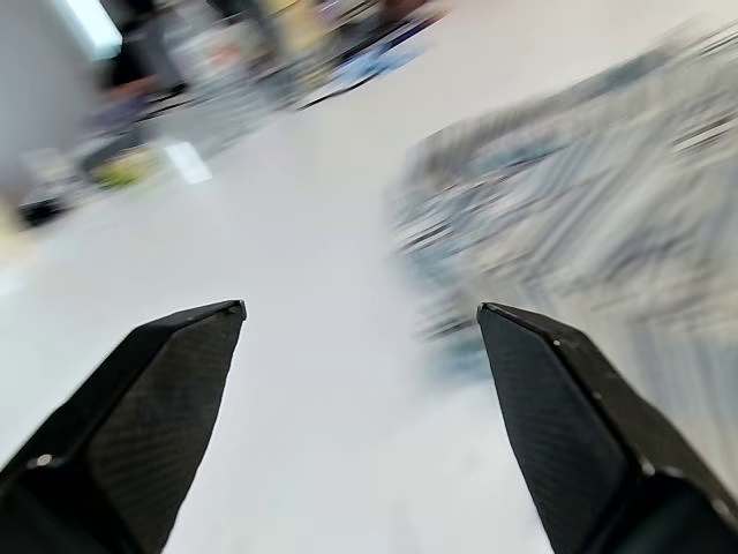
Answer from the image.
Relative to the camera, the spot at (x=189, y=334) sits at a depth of 0.07 m.
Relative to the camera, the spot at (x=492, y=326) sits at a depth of 0.09 m.
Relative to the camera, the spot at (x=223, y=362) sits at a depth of 0.09 m.
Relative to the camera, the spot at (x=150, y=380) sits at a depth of 0.06 m.
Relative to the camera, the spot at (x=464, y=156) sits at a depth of 0.32 m.
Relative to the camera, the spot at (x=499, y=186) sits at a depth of 0.27 m.
